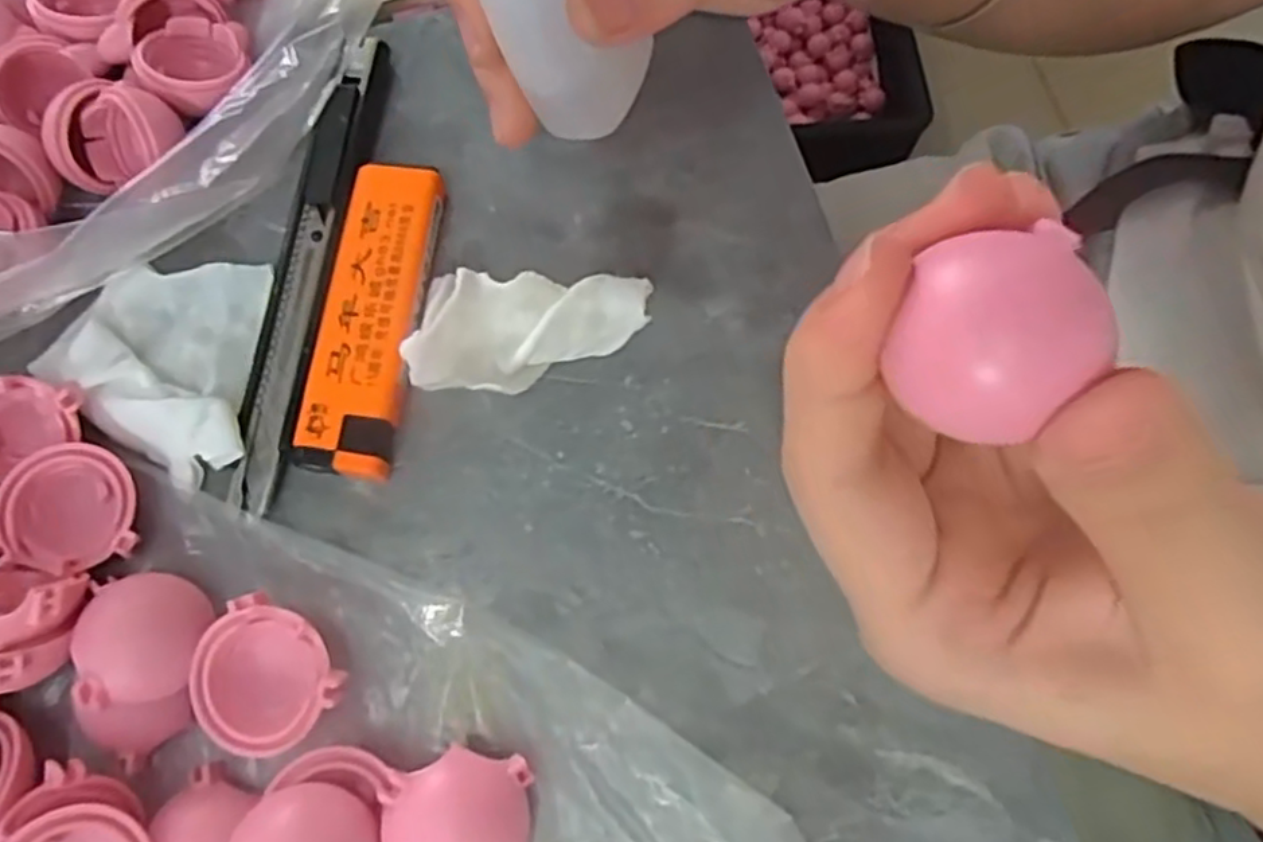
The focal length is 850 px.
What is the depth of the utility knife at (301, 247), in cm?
21.9
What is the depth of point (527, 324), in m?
0.20
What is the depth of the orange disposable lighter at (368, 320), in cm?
21.2
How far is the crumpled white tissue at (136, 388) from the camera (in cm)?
21.4
